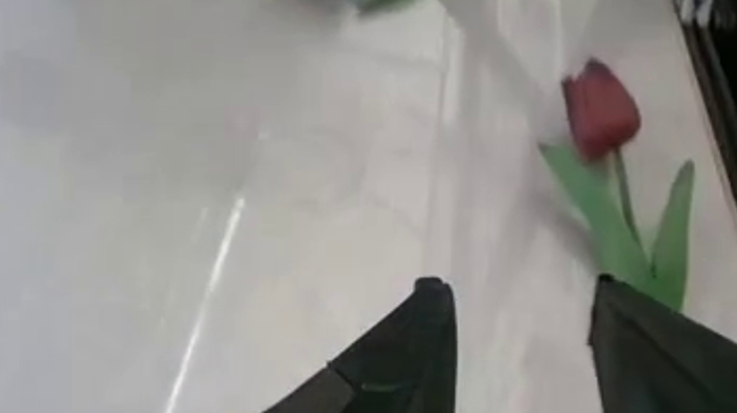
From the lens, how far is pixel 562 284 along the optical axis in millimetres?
285

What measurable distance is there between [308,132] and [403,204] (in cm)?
5.9

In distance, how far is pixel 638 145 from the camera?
0.356 meters

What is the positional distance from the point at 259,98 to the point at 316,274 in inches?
4.07

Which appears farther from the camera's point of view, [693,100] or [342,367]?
[693,100]

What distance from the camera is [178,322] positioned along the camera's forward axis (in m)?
0.257

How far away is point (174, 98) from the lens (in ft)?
1.080

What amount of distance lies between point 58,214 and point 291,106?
11.1cm

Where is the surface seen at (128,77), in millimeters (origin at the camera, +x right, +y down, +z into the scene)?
(-109, -60, 335)

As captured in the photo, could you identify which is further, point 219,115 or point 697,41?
point 697,41

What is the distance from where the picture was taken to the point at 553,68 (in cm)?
38.4

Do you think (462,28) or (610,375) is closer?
(610,375)

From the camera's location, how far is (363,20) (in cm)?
38.8

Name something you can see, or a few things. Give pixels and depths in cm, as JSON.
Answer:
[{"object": "dark red tulip", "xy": [600, 113], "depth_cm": 31.9}]

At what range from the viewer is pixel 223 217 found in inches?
11.41

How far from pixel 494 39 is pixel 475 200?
12.8 centimetres

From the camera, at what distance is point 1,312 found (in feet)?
0.829

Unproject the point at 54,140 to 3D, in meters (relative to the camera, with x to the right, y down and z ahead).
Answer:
(-0.129, -0.028, 0.305)
